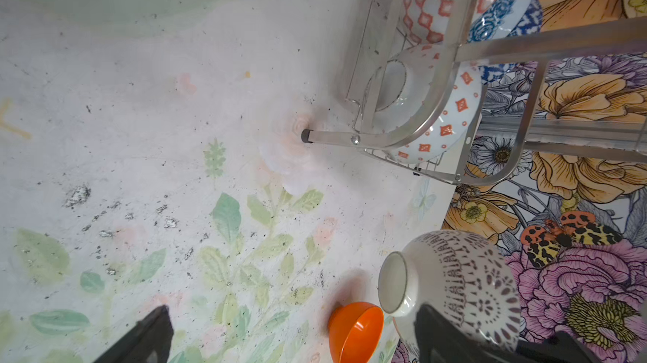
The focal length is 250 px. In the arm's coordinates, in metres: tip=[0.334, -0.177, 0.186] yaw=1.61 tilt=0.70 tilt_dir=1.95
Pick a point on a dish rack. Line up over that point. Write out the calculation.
Dish rack: at (564, 41)
Going straight down, the gripper lands at: (171, 199)
Gap right in the picture: about 0.165 m
Gap up in the picture: about 0.109 m
Picture right, in the arm's axes = (cos(yaw), sin(yaw)) = (cos(1.61), sin(1.61)) = (-0.039, 0.999)
Picture up, in the arm's axes = (-sin(yaw), cos(yaw)) = (-0.999, -0.039)
Move = gap right * picture right + gap up * picture up = 0.165 * (-0.039, 0.999) + 0.109 * (-0.999, -0.039) = (-0.115, 0.161) m
Goal = tip + move = (0.334, -0.177) + (-0.115, 0.161) = (0.219, -0.016) m
Distance to move = sqrt((-0.115)^2 + 0.161^2) = 0.198 m
Lined up before moving (within 0.02 m)? 0.198 >= 0.02, so no
